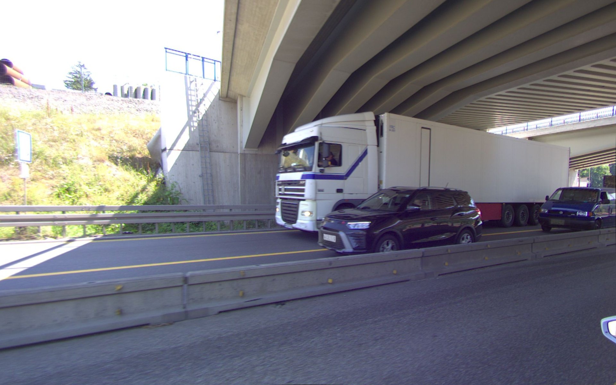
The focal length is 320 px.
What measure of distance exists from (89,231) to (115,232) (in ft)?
2.64

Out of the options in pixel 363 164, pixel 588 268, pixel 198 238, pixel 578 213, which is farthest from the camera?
pixel 578 213

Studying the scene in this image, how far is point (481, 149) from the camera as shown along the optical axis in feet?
43.7

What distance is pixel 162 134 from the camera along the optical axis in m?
15.6

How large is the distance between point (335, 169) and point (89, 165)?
11.8 m

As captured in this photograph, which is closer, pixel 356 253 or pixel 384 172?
pixel 356 253

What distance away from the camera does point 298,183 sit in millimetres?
10469

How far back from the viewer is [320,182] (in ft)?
30.7

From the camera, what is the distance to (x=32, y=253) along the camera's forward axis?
681 cm

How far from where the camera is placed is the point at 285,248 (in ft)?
26.0

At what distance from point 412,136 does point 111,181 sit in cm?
1273

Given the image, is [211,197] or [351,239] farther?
[211,197]

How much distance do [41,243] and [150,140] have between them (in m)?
9.39

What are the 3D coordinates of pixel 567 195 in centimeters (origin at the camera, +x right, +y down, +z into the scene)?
(1156, 1, 1419)

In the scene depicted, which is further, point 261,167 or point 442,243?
point 261,167

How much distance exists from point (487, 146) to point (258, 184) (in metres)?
11.4

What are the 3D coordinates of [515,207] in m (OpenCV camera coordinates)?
(9.69, 0.56, 14.95)

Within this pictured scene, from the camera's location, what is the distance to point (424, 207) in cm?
692

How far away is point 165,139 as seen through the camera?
15.7 m

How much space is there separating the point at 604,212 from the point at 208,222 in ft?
53.5

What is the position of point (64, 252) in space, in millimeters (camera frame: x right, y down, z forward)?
(-5463, 1234, 7027)

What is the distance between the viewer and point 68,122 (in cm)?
1593

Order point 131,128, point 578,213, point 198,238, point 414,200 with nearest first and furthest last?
1. point 414,200
2. point 198,238
3. point 578,213
4. point 131,128
